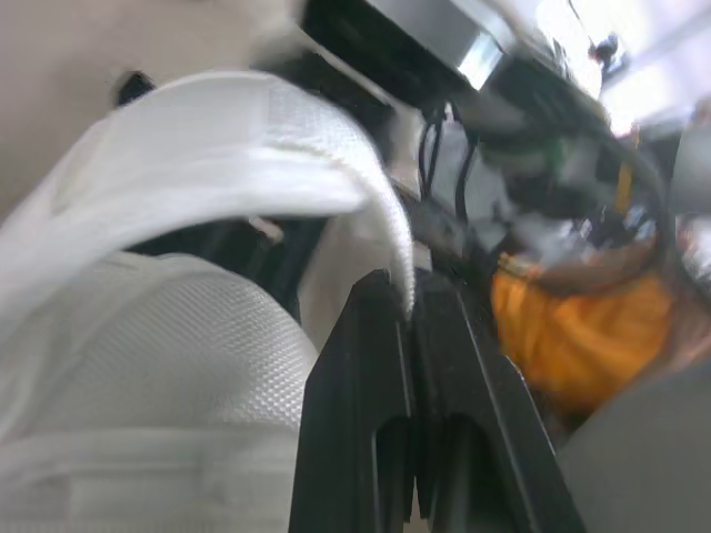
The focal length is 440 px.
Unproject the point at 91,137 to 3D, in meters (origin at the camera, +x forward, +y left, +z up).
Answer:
(0.074, 0.045, 0.022)

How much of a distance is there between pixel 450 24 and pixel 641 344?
0.956m

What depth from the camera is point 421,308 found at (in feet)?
0.235

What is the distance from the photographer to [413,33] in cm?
8.3

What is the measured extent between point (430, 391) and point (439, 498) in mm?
15

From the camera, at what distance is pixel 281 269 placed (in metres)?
0.116

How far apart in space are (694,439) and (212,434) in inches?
10.40

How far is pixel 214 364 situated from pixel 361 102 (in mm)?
79

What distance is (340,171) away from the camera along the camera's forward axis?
7.5 centimetres

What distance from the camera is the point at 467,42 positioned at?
8.4 centimetres

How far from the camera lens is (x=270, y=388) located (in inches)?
3.44

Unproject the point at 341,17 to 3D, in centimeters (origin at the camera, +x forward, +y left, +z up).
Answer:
(9.2, 0.3, 5.2)

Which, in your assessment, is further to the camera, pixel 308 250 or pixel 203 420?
pixel 308 250

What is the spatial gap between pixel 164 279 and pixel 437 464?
0.196 ft

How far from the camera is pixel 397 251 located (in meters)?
0.078

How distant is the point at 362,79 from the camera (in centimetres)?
11.3

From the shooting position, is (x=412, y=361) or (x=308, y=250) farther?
(x=308, y=250)

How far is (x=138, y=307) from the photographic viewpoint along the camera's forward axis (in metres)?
0.083

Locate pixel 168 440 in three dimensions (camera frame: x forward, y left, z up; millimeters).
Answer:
(80, 35, -32)

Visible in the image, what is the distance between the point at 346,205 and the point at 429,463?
43mm

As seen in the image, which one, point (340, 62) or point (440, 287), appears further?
point (340, 62)
